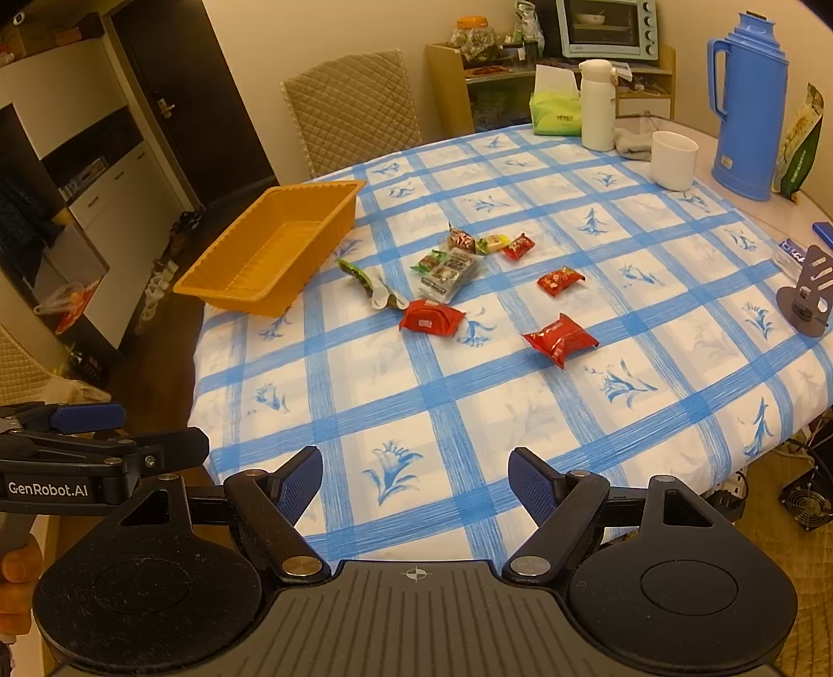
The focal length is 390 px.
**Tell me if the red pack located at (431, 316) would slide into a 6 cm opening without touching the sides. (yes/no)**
yes

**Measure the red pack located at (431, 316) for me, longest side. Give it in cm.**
6

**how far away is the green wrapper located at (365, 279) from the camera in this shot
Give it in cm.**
46

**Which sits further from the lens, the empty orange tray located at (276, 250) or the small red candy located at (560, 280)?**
empty orange tray

